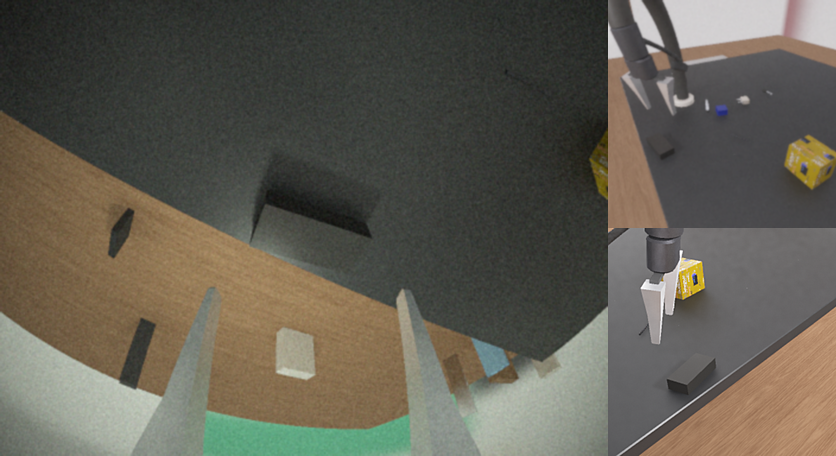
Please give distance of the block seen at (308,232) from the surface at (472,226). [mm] 181 mm
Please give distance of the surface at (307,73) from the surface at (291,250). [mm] 143 mm
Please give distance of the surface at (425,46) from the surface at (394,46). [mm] 25 mm
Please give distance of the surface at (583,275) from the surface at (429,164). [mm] 537 mm
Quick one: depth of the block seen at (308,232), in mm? 224 mm
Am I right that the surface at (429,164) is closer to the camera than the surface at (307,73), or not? no
